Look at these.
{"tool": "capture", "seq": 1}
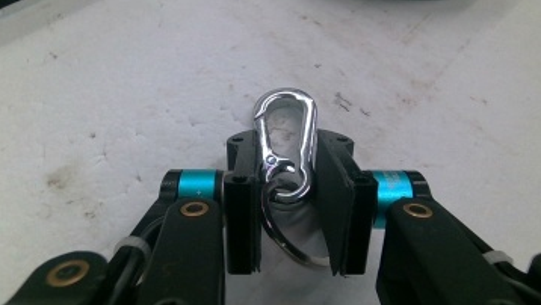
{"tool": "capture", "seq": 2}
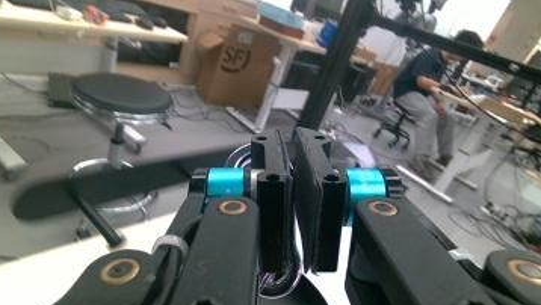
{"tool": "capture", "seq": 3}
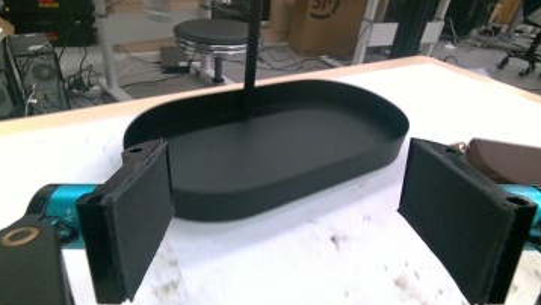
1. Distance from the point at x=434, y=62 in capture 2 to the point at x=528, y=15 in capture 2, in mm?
My estimate is 2161 millimeters.
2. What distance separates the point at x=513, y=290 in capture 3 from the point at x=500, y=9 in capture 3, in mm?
approx 4832 millimeters
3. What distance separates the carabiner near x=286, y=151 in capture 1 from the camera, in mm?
About 106 millimeters.
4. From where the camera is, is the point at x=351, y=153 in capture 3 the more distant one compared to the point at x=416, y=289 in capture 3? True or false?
True.
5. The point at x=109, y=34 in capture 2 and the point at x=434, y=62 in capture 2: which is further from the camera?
I'd go with the point at x=434, y=62 in capture 2.
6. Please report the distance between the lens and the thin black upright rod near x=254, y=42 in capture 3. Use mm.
331 millimeters, roughly.
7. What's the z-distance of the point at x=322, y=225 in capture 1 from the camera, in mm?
Depth: 91 millimeters.
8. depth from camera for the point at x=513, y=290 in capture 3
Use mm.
Looks like 223 millimeters.
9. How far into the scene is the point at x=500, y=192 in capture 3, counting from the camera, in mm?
Roughly 73 millimeters.
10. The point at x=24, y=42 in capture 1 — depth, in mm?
I'd estimate 135 millimeters.
